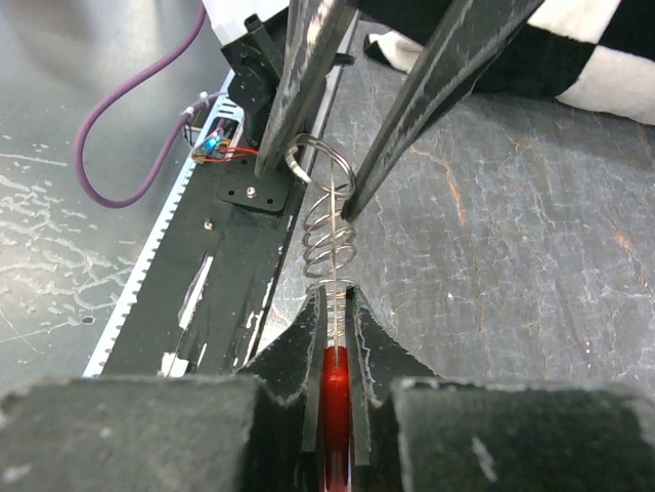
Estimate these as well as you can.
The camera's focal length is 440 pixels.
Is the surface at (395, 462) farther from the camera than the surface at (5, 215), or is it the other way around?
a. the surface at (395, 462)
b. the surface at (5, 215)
b

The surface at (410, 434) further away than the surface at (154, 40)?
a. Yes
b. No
b

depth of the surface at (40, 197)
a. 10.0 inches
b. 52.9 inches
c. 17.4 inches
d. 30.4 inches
c

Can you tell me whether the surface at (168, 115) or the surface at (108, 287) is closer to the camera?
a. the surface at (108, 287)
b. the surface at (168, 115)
a

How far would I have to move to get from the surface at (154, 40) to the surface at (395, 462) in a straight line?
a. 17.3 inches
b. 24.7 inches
b

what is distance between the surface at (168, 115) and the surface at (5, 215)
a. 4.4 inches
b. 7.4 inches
b

